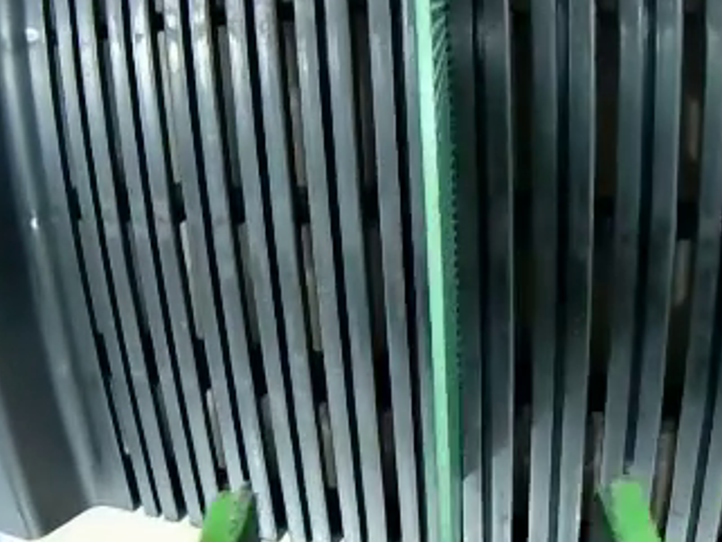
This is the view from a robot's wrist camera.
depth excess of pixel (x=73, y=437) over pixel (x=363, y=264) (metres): 0.046
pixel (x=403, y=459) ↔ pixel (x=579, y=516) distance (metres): 0.042
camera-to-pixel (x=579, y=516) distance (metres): 0.174
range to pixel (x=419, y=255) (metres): 0.161
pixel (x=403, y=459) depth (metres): 0.180
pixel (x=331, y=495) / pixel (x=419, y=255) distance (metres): 0.071
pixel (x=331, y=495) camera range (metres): 0.196
